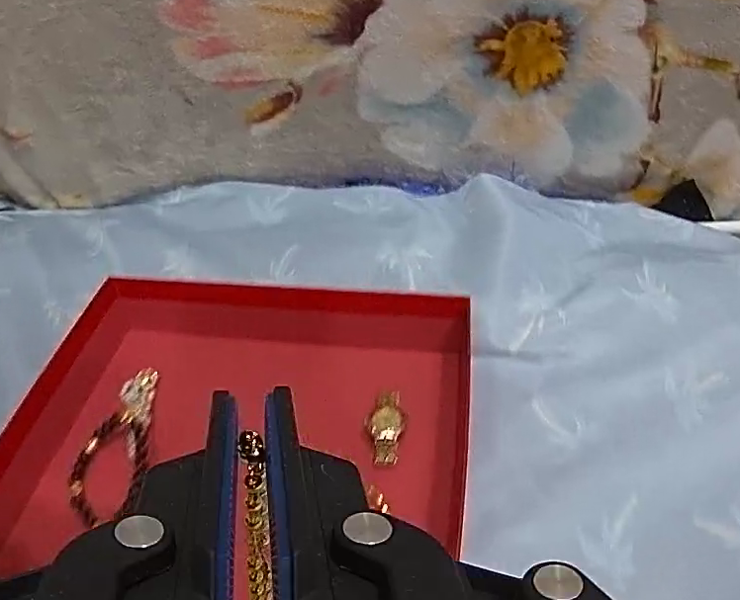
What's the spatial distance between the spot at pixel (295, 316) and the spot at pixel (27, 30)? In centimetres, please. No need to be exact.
32 cm
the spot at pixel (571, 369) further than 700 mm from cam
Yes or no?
no
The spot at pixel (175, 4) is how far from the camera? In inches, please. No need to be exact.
15 in
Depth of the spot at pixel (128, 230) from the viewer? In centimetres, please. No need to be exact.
48 cm
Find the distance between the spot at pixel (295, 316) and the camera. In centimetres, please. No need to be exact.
39 cm
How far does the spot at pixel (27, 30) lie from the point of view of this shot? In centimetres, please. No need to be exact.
41 cm
